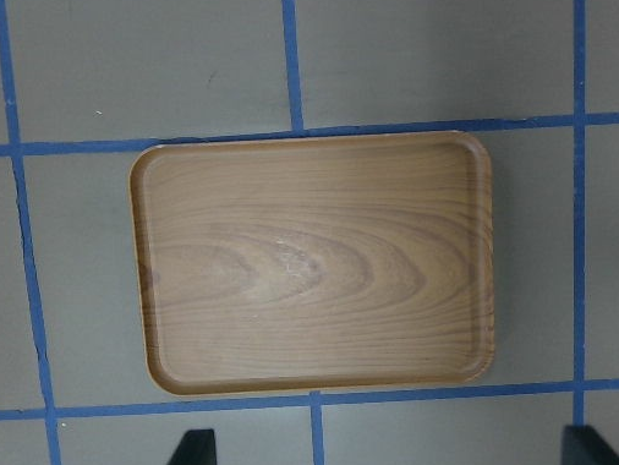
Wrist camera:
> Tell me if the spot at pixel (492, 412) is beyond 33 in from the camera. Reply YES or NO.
NO
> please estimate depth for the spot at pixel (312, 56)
18.9 in or so.
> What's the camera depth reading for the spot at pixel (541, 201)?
The depth is 19.1 in.
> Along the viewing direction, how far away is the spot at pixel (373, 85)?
Roughly 18.9 in from the viewpoint.
